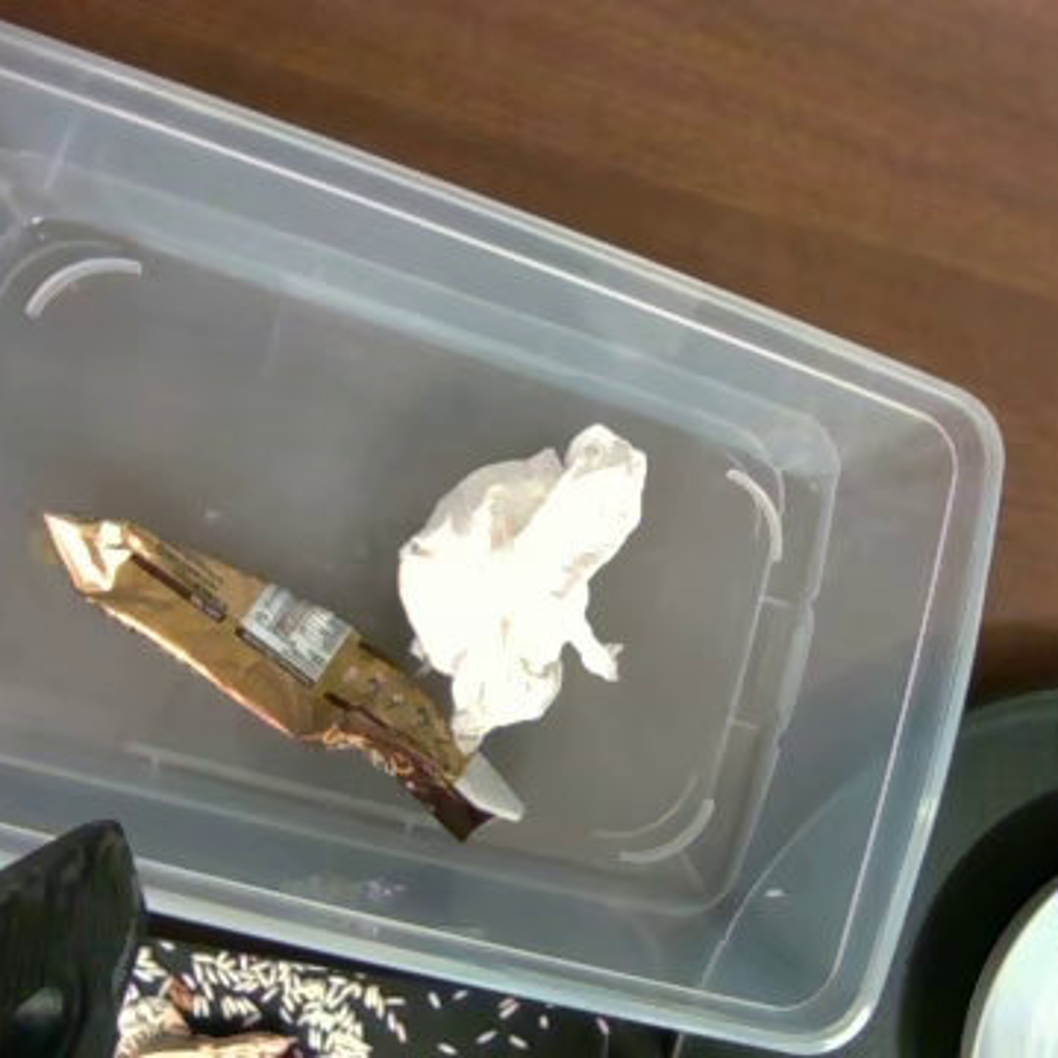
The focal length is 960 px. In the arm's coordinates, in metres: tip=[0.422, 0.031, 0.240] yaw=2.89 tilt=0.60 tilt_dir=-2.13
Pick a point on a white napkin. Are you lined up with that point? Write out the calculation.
White napkin: at (533, 524)
Going straight down, the gripper lands at: (469, 707)
Offset right in the picture ≈ 0.017 m
Offset up in the picture ≈ 0.057 m
Picture right, in the arm's axes = (cos(yaw), sin(yaw)) = (cos(2.89), sin(2.89)) = (-0.969, 0.249)
Picture up, in the arm's axes = (-sin(yaw), cos(yaw)) = (-0.249, -0.969)
Move = offset right × picture right + offset up × picture up = 0.017 × (-0.969, 0.249) + 0.057 × (-0.249, -0.969) = (-0.031, -0.051) m
Goal = tip + move = (0.422, 0.031) + (-0.031, -0.051) = (0.391, -0.020) m
Length of the move = √((-0.031)² + (-0.051)²) = 0.060 m
Lined up (within 0.02 m)? 0.060 ≥ 0.02, so no
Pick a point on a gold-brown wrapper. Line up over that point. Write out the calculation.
Gold-brown wrapper: at (271, 648)
Going straight down, the gripper lands at: (469, 707)
Offset right in the picture ≈ -0.061 m
Offset up in the picture ≈ 0.018 m
Picture right, in the arm's axes = (cos(yaw), sin(yaw)) = (cos(2.89), sin(2.89)) = (-0.969, 0.249)
Picture up, in the arm's axes = (-sin(yaw), cos(yaw)) = (-0.249, -0.969)
Move = offset right × picture right + offset up × picture up = -0.061 × (-0.969, 0.249) + 0.018 × (-0.249, -0.969) = (0.055, -0.033) m
Goal = tip + move = (0.422, 0.031) + (0.055, -0.033) = (0.477, -0.002) m
Length of the move = √(0.055² + (-0.033)²) = 0.064 m
Lined up before moving (within 0.02 m)? 0.064 ≥ 0.02, so no
